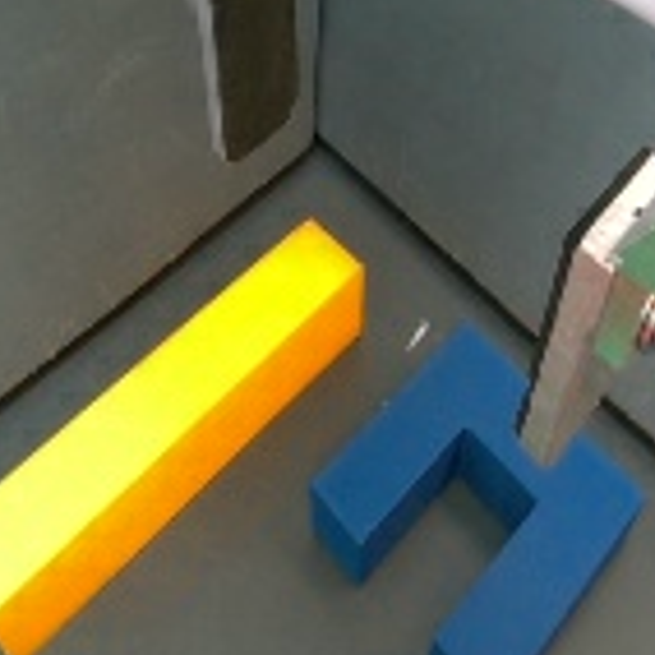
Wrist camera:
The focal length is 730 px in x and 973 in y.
1. Note to self: check how much farther pixel x=320, y=25 is from the camera than pixel x=509, y=440. I need it in cm. Leave out the unit.
14.3
2. Which is farther from the spot the photo was taken from, pixel x=463, y=57 or pixel x=578, y=371?
pixel x=463, y=57
3. From the camera, how far is pixel x=417, y=412? I need it in cm. Leave out the unit.
31.7
4. What's the depth to pixel x=66, y=606? I need it in cm. Leave out the unit.
29.7
